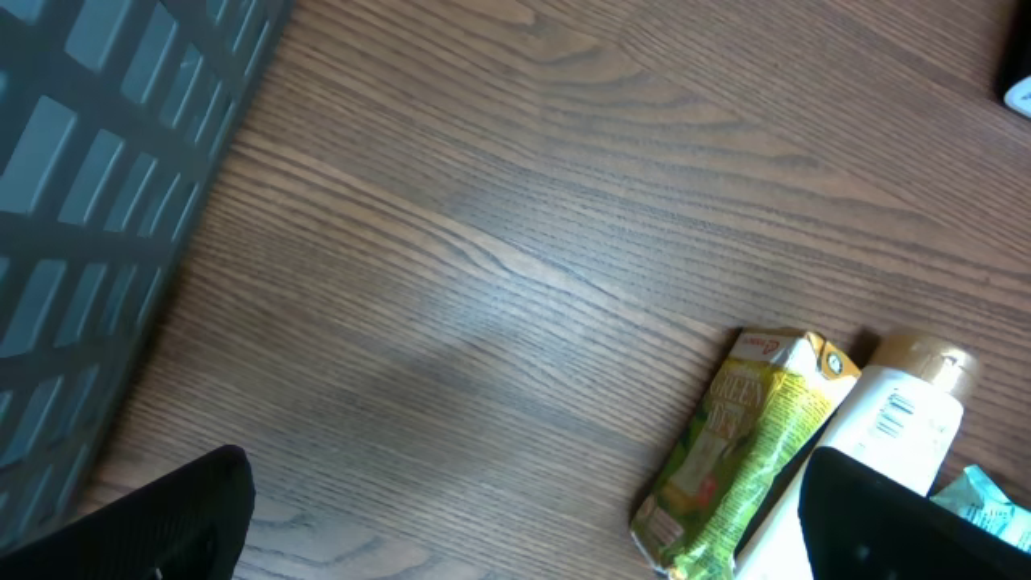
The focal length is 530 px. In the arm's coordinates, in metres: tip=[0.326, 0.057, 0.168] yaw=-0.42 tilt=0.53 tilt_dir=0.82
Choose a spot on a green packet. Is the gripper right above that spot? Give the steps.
Green packet: pixel (785, 377)
Spot straight below the gripper: (452, 371)
Gap right in the picture ≈ 0.151 m
Gap up in the picture ≈ 0.001 m
Picture right, in the arm's axes = (cos(yaw), sin(yaw)) = (cos(-0.42), sin(-0.42)) = (0.913, -0.408)
Picture up, in the arm's axes = (-sin(yaw), cos(yaw)) = (0.408, 0.913)
Move = gap right × picture right + gap up × picture up = 0.151 × (0.913, -0.408) + 0.001 × (0.408, 0.913) = (0.138, -0.061) m
New position = tip + move = (0.326, 0.057) + (0.138, -0.061) = (0.464, -0.004) m
Length of the move = √(0.138² + (-0.061)²) = 0.151 m
Lined up (within 0.02 m)? 0.151 ≥ 0.02, so no
